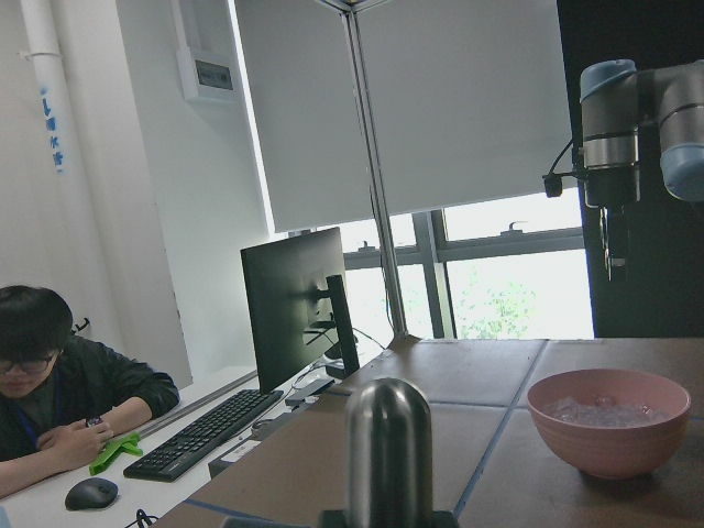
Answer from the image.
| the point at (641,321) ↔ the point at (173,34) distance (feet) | 8 |
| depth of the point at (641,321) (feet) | 7 |
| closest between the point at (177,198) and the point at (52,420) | point at (52,420) |
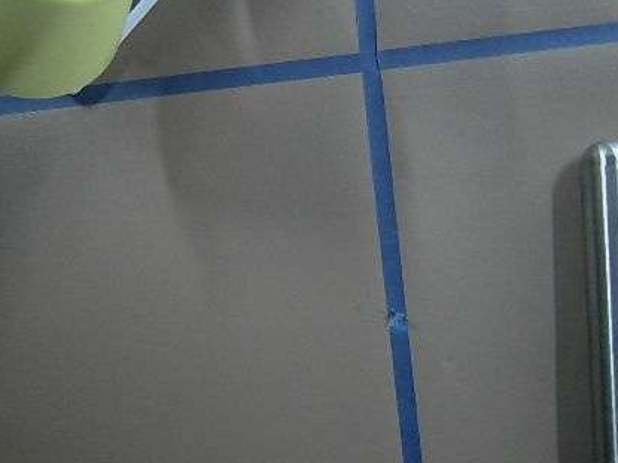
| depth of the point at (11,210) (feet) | 1 |
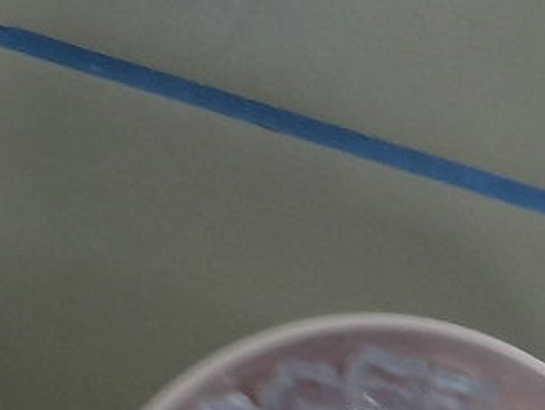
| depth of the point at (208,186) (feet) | 1 |
